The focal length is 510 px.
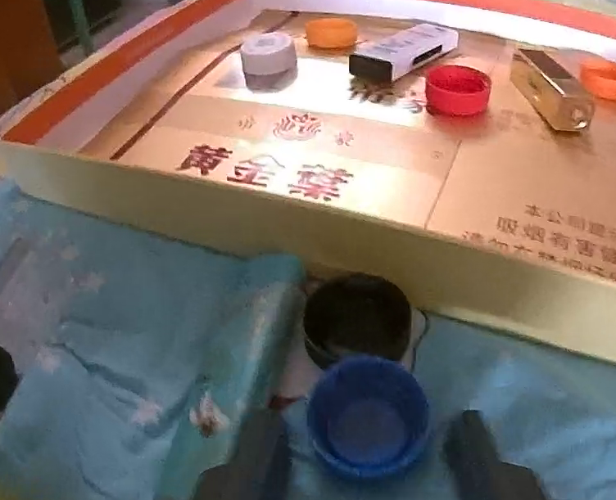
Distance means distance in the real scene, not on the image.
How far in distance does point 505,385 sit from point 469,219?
66mm

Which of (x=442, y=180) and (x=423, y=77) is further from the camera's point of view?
(x=423, y=77)

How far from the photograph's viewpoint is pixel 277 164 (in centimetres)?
20.6

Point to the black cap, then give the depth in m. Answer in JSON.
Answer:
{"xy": [356, 318], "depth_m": 0.139}

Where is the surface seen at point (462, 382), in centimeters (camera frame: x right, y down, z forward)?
(4.2, 3.6, 12.9)

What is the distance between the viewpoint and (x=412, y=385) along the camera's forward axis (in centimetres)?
11.8

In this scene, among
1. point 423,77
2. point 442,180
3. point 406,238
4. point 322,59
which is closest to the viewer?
point 406,238

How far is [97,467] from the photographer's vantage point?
12.5 cm

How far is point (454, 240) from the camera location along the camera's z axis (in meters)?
0.123

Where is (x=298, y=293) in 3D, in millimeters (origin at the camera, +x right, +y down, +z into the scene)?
(-3, 13, 149)

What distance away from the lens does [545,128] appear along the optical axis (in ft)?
0.676

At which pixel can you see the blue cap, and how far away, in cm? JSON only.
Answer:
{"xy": [369, 416], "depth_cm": 12.2}

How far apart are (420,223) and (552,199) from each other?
5.4 centimetres

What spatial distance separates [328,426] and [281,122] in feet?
0.487

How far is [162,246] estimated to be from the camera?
182 mm

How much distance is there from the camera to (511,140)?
20.2 centimetres

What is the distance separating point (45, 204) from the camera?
0.693ft

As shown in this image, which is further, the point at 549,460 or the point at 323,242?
the point at 323,242

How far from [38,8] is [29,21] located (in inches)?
0.47
